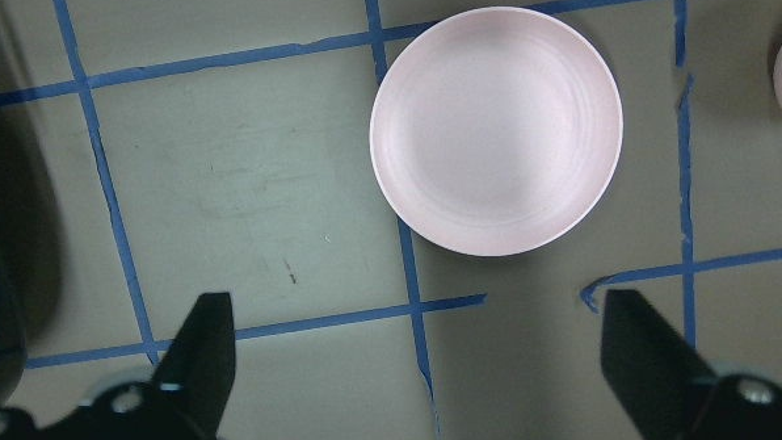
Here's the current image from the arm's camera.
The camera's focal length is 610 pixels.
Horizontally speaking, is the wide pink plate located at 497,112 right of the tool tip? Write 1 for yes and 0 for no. 1
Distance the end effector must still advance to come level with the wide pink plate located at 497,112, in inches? Approx. 14 inches
